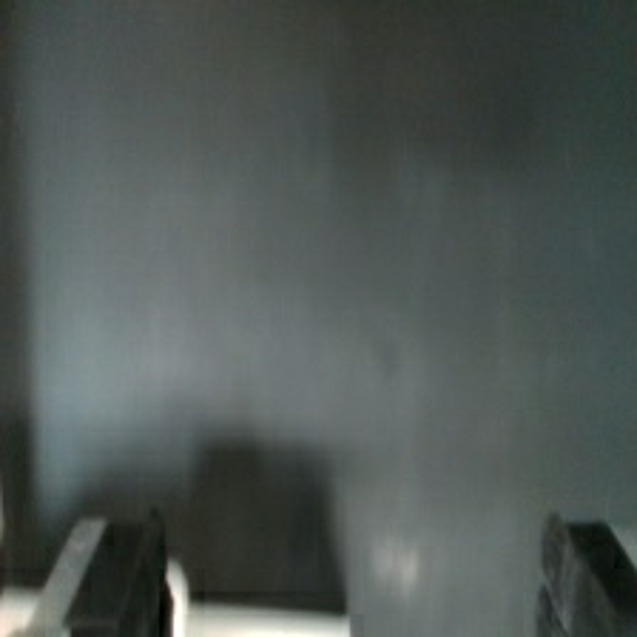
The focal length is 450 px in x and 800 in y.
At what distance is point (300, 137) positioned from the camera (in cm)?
12.6

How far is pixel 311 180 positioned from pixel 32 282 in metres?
0.083

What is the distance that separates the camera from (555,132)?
5.00 inches

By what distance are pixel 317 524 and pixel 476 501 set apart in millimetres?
51

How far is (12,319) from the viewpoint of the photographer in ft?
0.436

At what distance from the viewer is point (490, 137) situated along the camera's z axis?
127 mm

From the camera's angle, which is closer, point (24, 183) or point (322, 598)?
point (24, 183)

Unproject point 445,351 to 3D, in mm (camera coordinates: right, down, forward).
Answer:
(37, 6, 136)

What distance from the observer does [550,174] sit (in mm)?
129

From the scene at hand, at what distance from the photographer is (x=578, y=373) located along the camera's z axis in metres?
0.137

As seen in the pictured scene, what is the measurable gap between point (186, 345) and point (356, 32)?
0.232 ft

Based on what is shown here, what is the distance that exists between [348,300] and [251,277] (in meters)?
0.029

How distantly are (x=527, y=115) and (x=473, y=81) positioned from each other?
1.6 cm

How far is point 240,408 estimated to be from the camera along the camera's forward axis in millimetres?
138

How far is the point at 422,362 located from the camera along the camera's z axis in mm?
136

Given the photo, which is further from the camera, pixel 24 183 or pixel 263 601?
pixel 263 601

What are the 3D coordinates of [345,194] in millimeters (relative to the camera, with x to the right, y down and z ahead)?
(6, -19, 129)

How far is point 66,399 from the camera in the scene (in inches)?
5.39

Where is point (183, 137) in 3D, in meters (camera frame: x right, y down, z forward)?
(-0.039, -0.028, 0.126)

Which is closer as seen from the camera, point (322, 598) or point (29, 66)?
point (29, 66)
